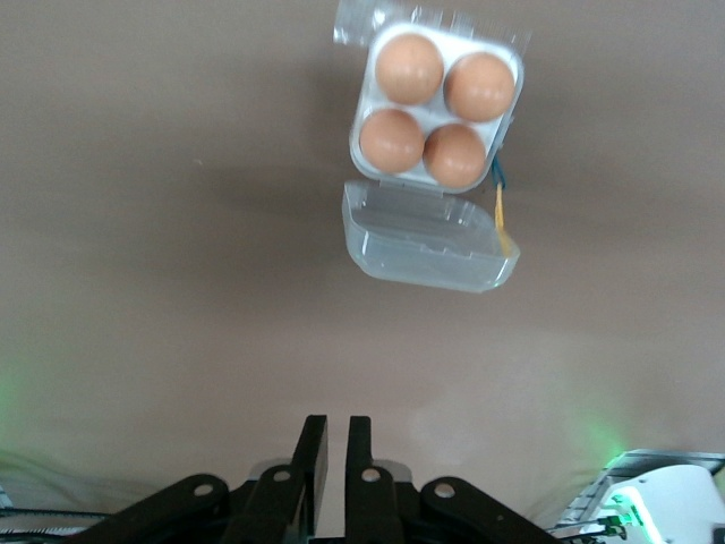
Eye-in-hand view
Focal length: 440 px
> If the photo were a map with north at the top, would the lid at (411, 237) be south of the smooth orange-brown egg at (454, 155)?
Yes.
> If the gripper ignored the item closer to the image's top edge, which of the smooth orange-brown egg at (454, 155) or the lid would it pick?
The lid.
